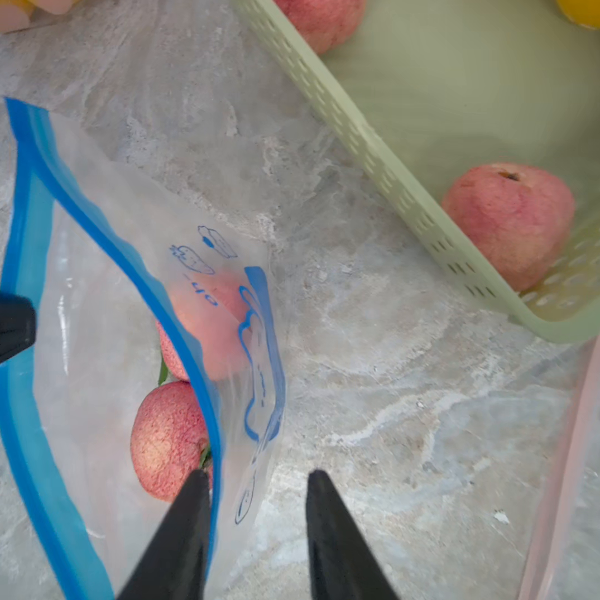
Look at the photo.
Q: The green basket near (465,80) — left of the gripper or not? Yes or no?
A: no
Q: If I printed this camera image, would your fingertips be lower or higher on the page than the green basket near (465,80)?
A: lower
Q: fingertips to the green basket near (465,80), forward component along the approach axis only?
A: around 21.7 cm
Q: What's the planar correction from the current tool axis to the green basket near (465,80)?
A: 13.4 cm to the right, 8.6 cm up
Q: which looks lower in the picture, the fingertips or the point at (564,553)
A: the point at (564,553)
